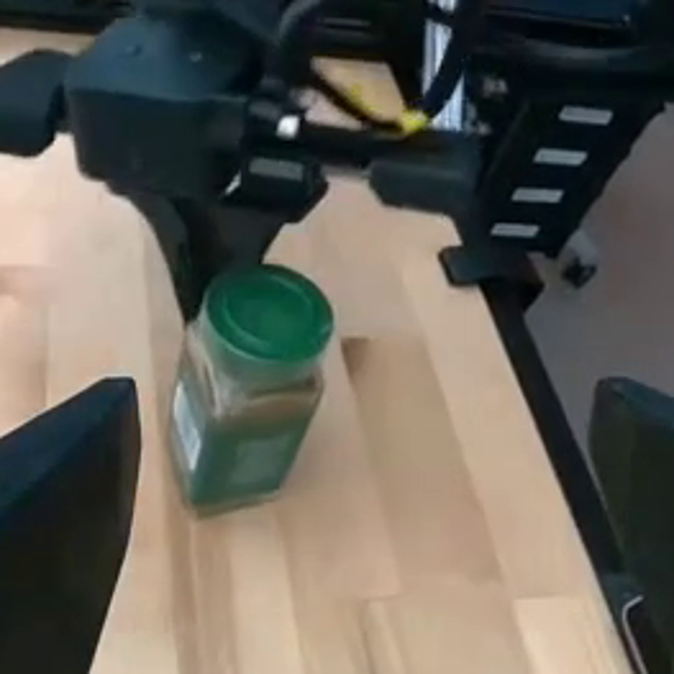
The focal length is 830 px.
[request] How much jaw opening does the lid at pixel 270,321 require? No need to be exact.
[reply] About 4 cm.
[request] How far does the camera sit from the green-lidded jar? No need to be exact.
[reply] About 28 cm.
